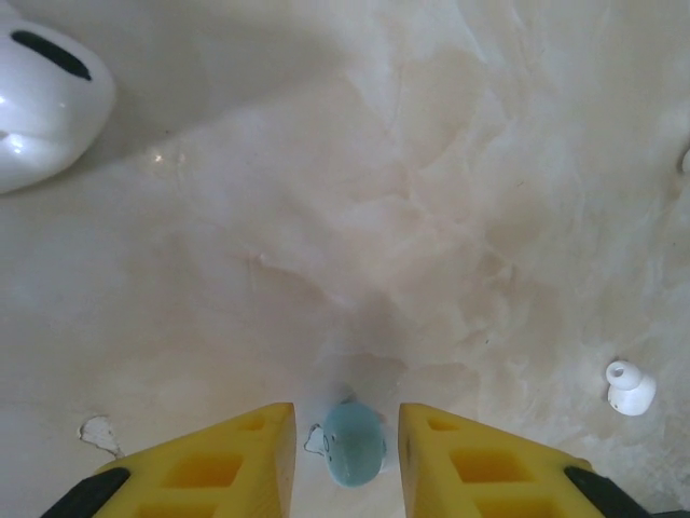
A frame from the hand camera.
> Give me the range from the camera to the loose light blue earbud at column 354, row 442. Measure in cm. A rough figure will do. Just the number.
10
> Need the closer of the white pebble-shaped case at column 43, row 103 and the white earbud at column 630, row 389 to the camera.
white pebble-shaped case
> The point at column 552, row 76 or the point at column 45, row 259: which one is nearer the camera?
point at column 45, row 259
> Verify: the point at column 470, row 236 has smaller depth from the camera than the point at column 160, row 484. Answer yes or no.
No.
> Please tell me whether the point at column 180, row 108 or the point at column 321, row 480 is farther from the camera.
point at column 321, row 480
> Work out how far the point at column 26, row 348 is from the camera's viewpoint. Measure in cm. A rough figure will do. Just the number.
7
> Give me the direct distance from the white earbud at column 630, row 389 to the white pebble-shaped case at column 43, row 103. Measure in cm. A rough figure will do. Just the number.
21
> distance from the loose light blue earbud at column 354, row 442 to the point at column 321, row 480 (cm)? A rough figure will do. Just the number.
2
